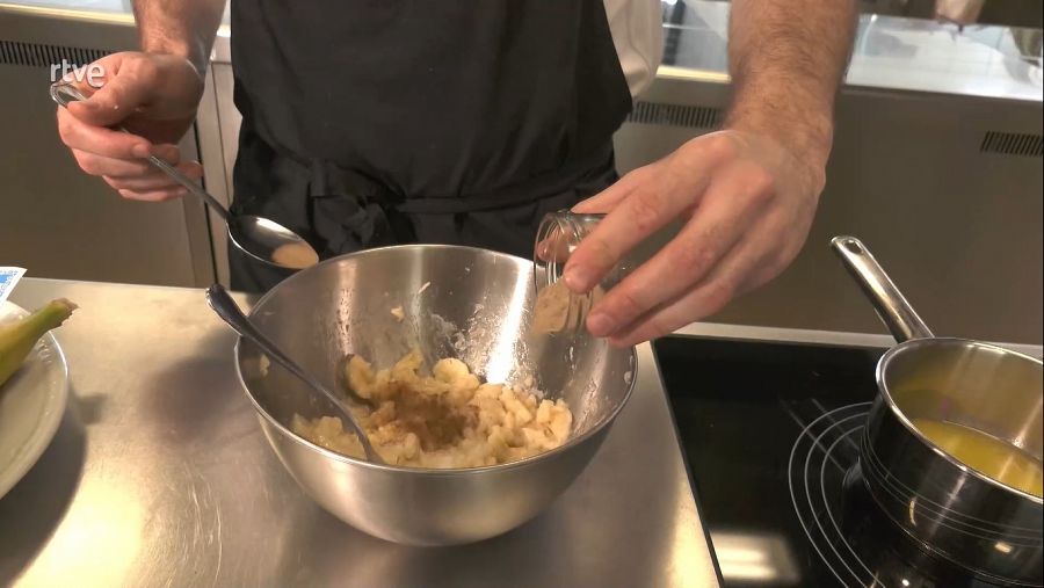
### what depth is the point at (977, 398) at
[A] 25 inches
[B] 13 inches
A

### what depth is the mashed banana in bowl at pixel (440, 418) at
[A] 62 inches
[B] 26 inches
[C] 16 inches
[D] 40 inches
B

### Along the viewing direction, how far away is the spoon handle at pixel (74, 94)?
[A] 28 inches
[B] 6 inches
[C] 17 inches
[D] 10 inches
A

### Is the point at (795, 485) nearer the camera than the metal spoon at pixel (239, 227), or is it the reverse?
[A] the point at (795, 485)
[B] the metal spoon at pixel (239, 227)
A

### Depth estimate for the stainless steel mixing bowl at pixel (441, 328), please.
[A] 71 inches
[B] 45 inches
[C] 28 inches
[D] 17 inches
C

### what depth is the point at (317, 16) at
[A] 30 inches
[B] 18 inches
[C] 49 inches
[D] 11 inches
A

### what is distance of the point at (426, 146) to the camera
[A] 66 inches
[B] 31 inches
[C] 21 inches
[D] 45 inches
B

### How far are the spoon handle at pixel (74, 94) and the metal spoon at pixel (239, 227) from each other?
[A] 3 inches
[B] 9 inches
[C] 5 inches
C

